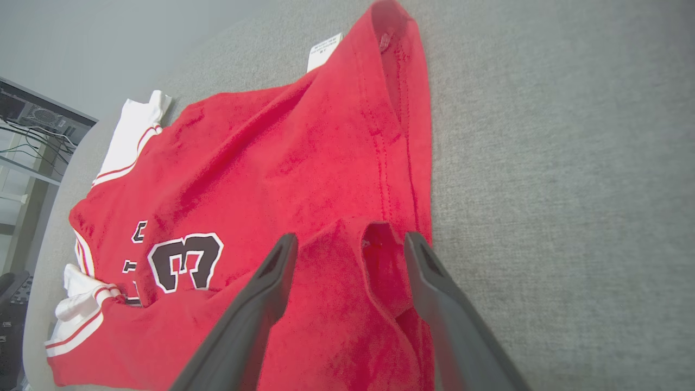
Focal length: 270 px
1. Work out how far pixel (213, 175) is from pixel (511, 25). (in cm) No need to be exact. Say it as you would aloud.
Twenty-one centimetres.
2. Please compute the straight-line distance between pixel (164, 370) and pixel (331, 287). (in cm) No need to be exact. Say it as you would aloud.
Thirteen centimetres.
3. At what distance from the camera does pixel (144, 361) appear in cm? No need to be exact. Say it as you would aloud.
Eighteen centimetres.
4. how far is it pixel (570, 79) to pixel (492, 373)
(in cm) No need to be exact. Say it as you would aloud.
Thirteen centimetres.
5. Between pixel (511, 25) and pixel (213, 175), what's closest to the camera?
Pixel (511, 25).
